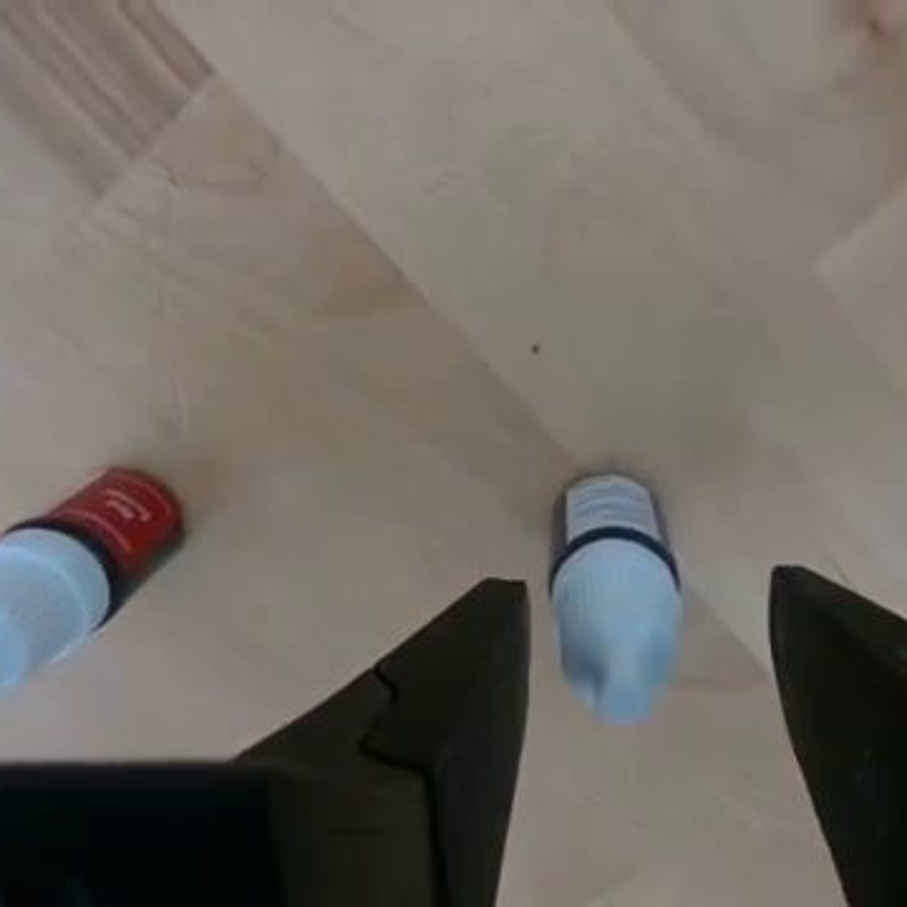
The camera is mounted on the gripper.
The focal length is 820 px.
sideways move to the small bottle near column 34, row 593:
7.8 centimeters to the left
